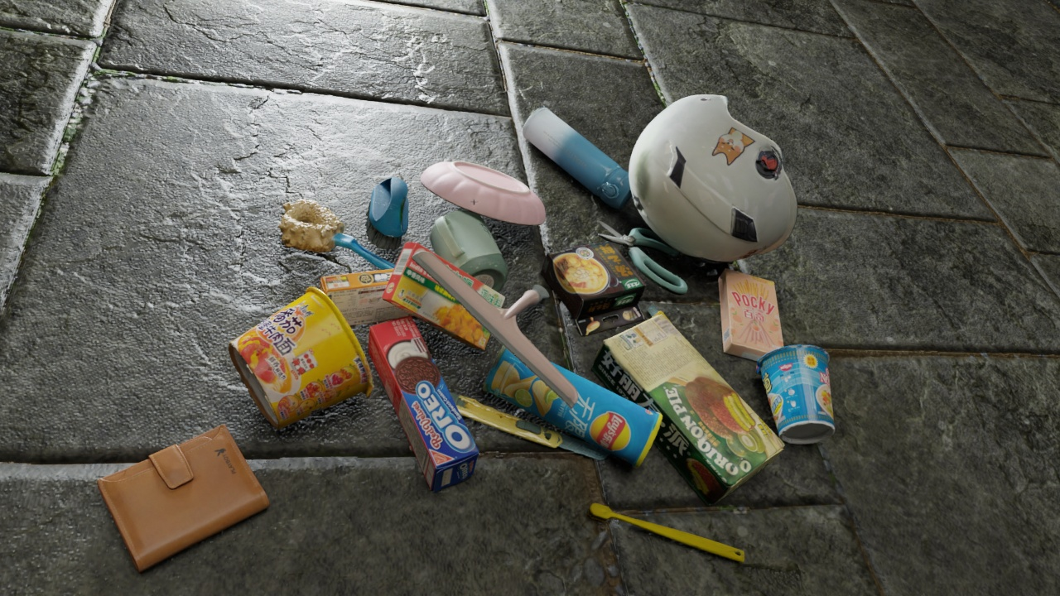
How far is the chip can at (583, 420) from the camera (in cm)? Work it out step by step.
Edges: (494, 365), (653, 443)
Actual size across the view ≈ 21.5 cm
Size in the image = sqrt((653 - 494)^2 + (443 - 365)^2) = 177 px
Focal length ≈ 760 px
Distance from the camera = focal length * actual size / size in the image = 760 * 21.5 / 177 = 92.3 cm
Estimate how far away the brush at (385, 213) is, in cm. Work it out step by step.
Edges: (389, 177), (388, 249)
Actual size across the view ≈ 9.9 cm
Size in the image = sqrt((389 - 388)^2 + (249 - 177)^2) = 72 px
Distance from the camera = focal length * actual size / size in the image = 760 * 9.9 / 72 = 104.5 cm
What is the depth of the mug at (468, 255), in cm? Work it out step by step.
Edges: (433, 224), (507, 270)
Actual size across the view ≈ 11.8 cm
Size in the image = sqrt((507 - 433)^2 + (270 - 224)^2) = 87 px
Distance from the camera = focal length * actual size / size in the image = 760 * 11.8 / 87 = 103.1 cm
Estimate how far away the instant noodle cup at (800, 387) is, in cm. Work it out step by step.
Edges: (797, 344), (797, 444)
Actual size across the view ≈ 13.5 cm
Size in the image = 444 - 344 = 100 px
Distance from the camera = focal length * actual size / size in the image = 760 * 13.5 / 100 = 102.6 cm
